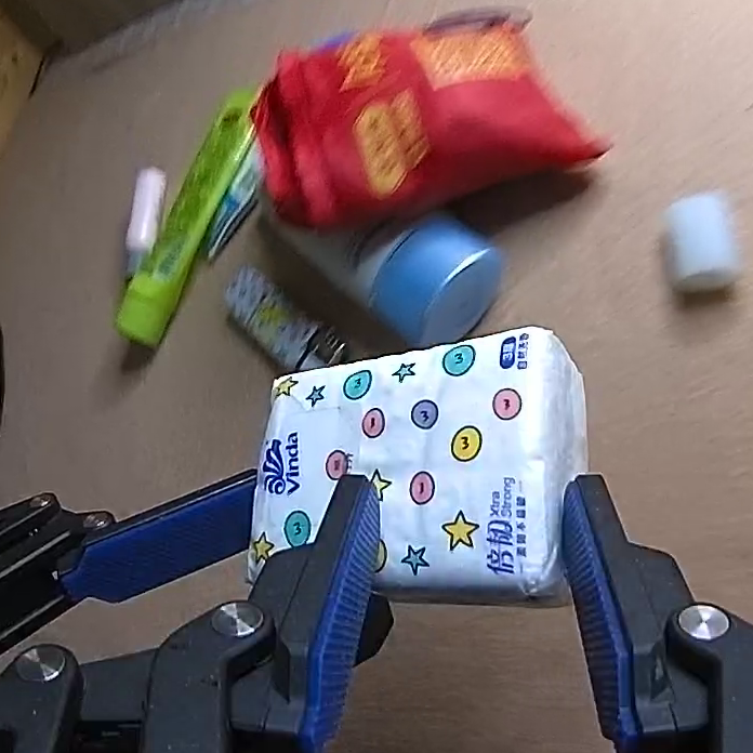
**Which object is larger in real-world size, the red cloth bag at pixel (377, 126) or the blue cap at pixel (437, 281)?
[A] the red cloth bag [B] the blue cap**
A

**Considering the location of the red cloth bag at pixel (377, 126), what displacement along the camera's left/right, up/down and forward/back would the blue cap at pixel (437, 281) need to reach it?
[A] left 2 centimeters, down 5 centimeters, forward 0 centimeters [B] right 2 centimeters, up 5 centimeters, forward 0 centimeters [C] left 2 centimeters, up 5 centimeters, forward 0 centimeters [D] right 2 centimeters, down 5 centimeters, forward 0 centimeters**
C

